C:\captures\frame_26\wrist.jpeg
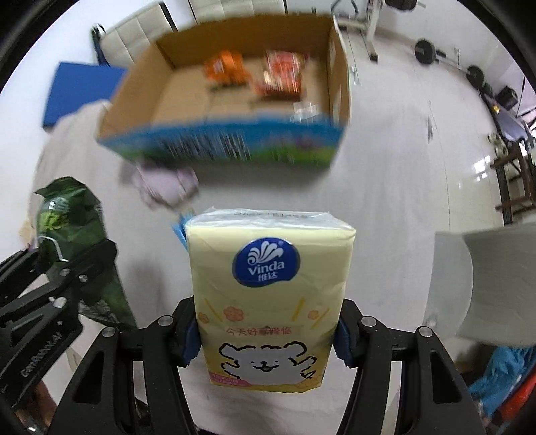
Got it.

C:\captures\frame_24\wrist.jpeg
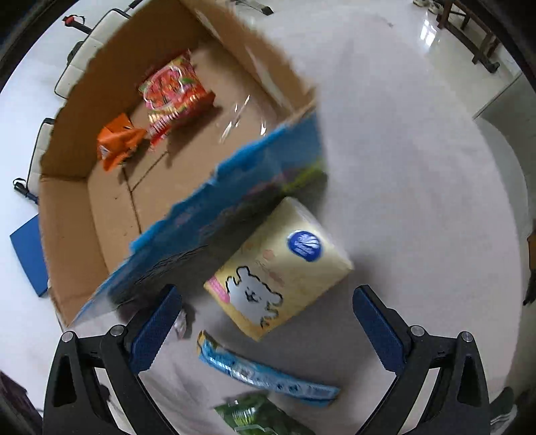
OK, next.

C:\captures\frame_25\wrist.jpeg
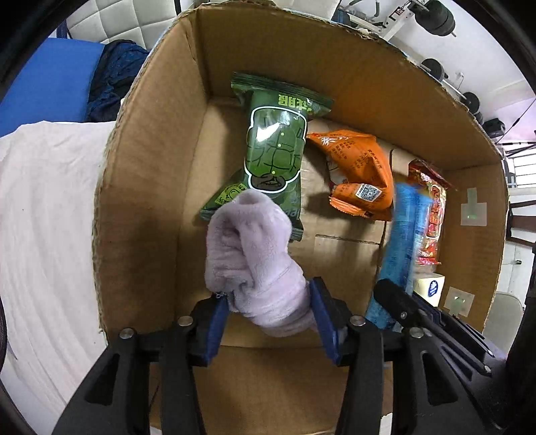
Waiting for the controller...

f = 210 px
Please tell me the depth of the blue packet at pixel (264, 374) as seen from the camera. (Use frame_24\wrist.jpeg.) 0.156 m
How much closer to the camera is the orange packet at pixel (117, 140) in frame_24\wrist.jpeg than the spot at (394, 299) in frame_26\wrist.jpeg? 0.061 m
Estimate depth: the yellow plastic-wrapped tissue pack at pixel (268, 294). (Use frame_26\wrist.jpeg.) 0.075 m
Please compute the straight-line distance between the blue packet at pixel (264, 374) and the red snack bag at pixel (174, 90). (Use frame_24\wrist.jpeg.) 0.270 m
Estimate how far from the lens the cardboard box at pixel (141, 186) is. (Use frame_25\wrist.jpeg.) 0.085 m
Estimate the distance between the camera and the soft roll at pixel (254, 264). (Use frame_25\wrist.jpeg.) 0.087 m
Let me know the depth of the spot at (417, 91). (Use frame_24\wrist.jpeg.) 0.118 m
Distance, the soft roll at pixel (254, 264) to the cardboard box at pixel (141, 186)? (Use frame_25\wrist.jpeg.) 0.067 m
